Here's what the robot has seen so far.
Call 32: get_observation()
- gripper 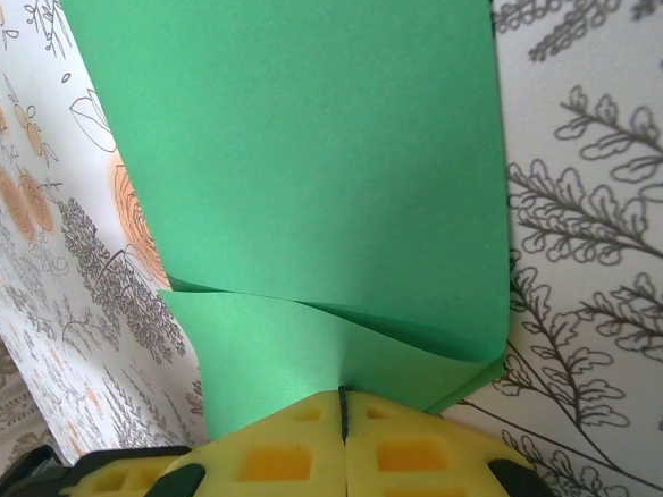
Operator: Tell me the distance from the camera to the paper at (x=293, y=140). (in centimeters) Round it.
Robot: 7 cm
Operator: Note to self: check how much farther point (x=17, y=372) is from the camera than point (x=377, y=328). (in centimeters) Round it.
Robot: 52 cm
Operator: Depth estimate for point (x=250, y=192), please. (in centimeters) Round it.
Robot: 9 cm
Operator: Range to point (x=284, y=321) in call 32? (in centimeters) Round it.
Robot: 10 cm
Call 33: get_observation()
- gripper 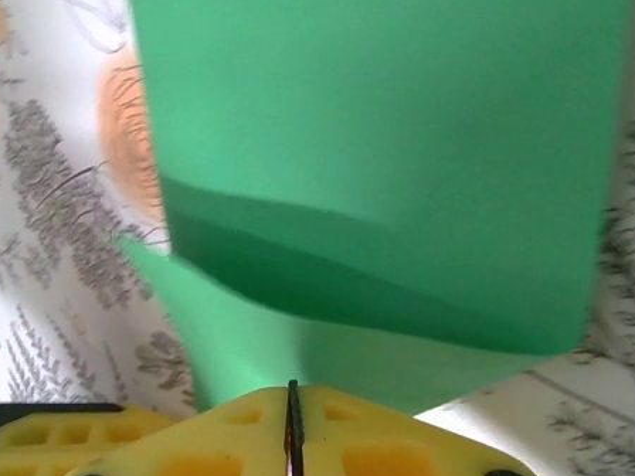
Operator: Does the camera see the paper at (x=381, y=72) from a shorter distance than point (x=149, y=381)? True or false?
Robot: true
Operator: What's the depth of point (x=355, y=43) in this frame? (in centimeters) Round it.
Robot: 8 cm
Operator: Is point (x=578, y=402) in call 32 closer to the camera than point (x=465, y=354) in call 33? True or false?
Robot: true
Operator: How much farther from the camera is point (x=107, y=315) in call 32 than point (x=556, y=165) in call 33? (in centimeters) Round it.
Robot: 12 cm
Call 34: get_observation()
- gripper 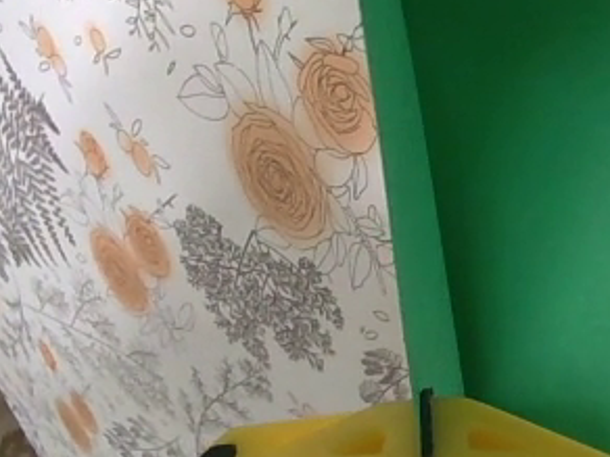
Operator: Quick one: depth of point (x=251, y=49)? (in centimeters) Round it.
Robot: 21 cm
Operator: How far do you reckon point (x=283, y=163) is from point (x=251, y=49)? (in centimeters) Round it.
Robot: 3 cm
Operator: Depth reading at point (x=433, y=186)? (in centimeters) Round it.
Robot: 16 cm
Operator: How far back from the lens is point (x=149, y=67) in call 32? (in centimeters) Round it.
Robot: 9 cm
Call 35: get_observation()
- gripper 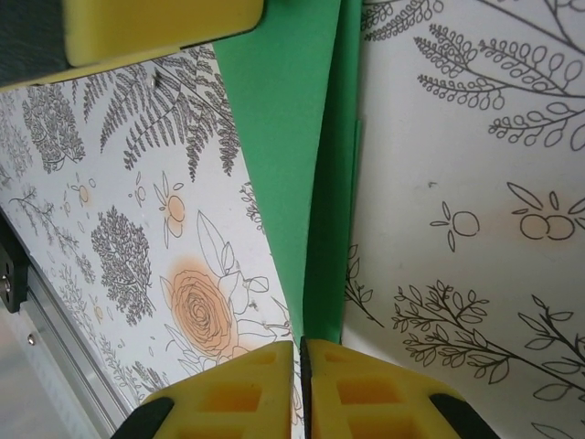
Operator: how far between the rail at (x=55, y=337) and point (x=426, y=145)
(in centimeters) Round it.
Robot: 30 cm
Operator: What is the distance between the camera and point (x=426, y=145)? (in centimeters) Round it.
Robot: 8 cm
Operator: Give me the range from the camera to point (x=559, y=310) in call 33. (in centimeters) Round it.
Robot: 8 cm
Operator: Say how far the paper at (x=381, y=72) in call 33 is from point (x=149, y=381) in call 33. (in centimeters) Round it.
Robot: 13 cm
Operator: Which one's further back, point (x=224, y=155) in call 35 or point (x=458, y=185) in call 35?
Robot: point (x=224, y=155) in call 35
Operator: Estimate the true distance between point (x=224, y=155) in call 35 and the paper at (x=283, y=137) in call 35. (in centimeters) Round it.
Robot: 3 cm
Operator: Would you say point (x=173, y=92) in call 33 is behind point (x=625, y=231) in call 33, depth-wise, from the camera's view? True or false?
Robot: true
